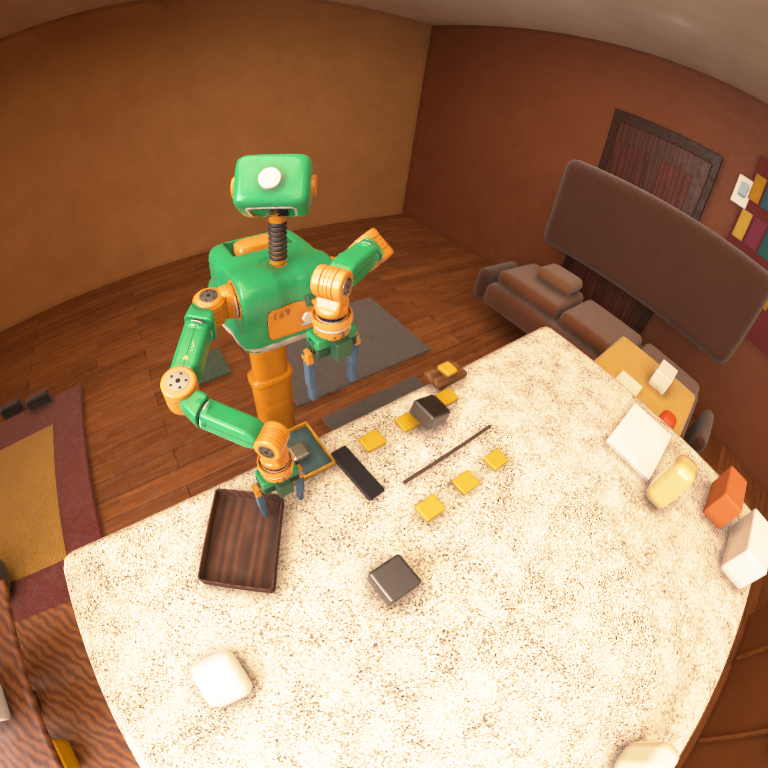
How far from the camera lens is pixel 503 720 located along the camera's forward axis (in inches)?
18.64

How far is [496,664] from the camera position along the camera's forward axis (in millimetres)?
564

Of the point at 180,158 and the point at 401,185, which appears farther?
the point at 401,185

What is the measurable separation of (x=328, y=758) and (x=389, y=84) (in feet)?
16.965

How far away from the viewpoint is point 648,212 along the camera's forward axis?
1961 millimetres

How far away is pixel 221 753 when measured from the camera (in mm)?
371

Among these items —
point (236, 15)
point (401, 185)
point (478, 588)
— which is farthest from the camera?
point (401, 185)

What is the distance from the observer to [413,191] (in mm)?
4542

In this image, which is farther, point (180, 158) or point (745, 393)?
point (180, 158)

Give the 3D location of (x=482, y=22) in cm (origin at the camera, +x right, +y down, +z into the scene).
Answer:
(104.0, -381.6, 240.9)

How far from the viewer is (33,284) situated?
234.3 cm

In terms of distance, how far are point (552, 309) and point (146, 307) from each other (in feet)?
11.026

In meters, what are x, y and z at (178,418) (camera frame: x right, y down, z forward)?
(-1.257, 0.211, 1.991)

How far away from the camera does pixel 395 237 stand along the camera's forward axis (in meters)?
4.211

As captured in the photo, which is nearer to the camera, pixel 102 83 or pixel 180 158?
pixel 102 83

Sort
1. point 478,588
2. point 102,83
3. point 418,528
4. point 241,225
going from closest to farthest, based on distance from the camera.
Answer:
1. point 478,588
2. point 418,528
3. point 102,83
4. point 241,225

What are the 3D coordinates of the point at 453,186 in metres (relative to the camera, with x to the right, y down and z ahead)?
(0.852, -2.420, 3.983)

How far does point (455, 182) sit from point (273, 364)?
12.700 ft

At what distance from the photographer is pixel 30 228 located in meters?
2.028

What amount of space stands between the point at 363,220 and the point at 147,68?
3.276 metres

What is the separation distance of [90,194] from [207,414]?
3473mm

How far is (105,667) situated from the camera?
42.4 centimetres

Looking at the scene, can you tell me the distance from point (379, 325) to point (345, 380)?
0.672 metres
